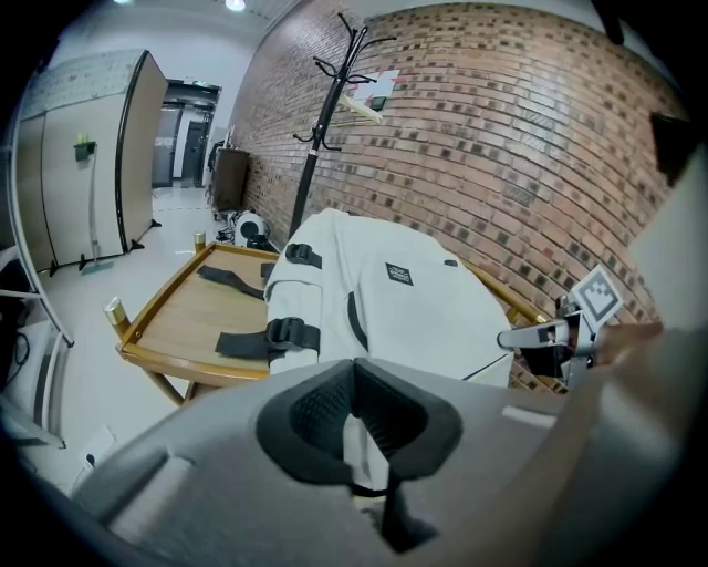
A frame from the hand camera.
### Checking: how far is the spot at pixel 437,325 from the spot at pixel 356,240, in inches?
Straight line: 6.6 inches.

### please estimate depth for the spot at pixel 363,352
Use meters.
Its depth is about 0.155 meters.

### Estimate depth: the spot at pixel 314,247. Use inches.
Looks like 9.5 inches.

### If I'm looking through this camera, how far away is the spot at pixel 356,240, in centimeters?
Approximately 25.8 centimeters.

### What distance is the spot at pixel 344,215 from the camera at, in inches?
The camera is 12.5 inches from the spot at pixel 344,215.

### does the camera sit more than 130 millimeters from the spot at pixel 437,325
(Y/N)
Y

